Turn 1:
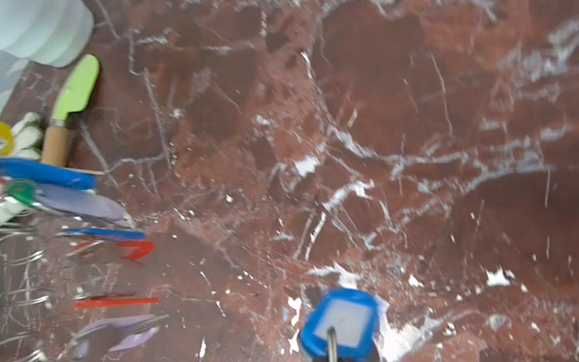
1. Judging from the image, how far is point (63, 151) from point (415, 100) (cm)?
41.6
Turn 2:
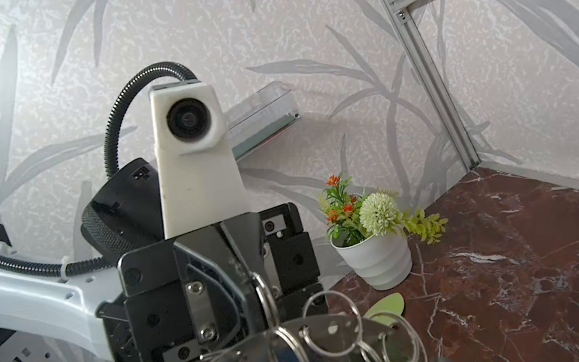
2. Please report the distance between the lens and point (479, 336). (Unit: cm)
47.1
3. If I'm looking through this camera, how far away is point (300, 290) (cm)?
21.5
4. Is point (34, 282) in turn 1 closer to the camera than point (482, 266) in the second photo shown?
Yes
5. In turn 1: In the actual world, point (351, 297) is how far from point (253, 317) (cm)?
8.5
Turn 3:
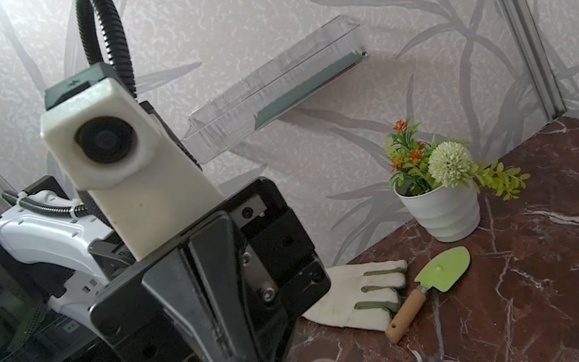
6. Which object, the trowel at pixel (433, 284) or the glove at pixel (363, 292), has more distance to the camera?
glove
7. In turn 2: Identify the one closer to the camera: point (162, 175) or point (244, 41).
point (162, 175)
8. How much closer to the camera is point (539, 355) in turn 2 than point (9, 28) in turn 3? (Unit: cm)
29.6
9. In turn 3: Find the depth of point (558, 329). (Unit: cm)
40.1
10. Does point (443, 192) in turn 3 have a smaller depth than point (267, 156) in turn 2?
Yes
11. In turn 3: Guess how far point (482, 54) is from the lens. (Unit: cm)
71.8
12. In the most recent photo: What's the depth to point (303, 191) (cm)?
81.0
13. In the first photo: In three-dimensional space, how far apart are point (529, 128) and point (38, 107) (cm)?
60.5
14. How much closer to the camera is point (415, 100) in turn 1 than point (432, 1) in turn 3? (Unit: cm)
41.9
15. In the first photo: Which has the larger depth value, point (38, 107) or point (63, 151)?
point (38, 107)
